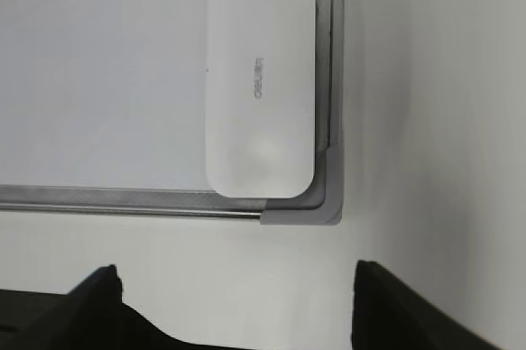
Which sideways move, left or right, gets the gripper away from the grey corner cap near (327, 193)?
Left.
Is the gripper to the left or right of the eraser near (260, 100) in the image?
Left.
Determine whether the grey corner cap near (327, 193) is down or up from the eraser near (260, 100) in the image.
Down.
Quick check: if the gripper pushes 40 centimeters straight ahead, do the fingertips go beyond the grey corner cap near (327, 193)?
Yes.
